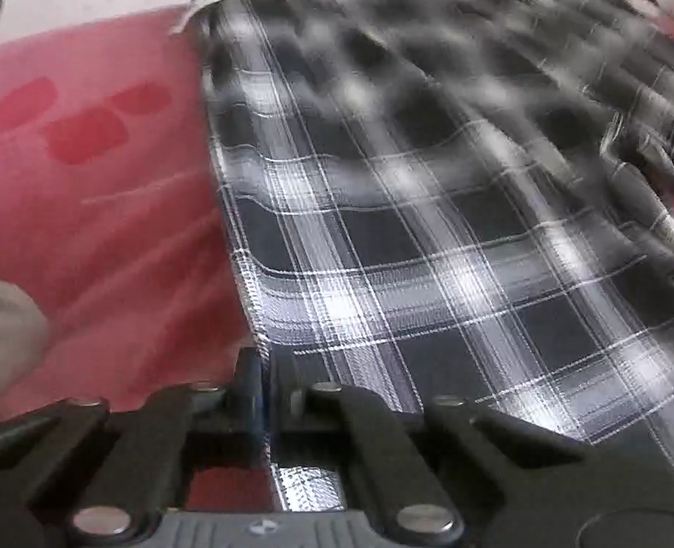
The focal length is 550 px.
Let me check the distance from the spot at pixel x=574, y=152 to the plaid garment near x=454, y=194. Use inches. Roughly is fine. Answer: approx. 3 inches
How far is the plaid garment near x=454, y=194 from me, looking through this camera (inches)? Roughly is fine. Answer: approx. 10 inches
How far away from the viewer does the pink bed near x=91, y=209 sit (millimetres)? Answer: approx. 249 millimetres
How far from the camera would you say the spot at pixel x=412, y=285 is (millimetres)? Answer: approx. 222 millimetres
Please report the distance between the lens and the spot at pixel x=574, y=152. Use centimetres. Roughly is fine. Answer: approx. 28 centimetres
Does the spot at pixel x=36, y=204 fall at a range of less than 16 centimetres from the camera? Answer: no
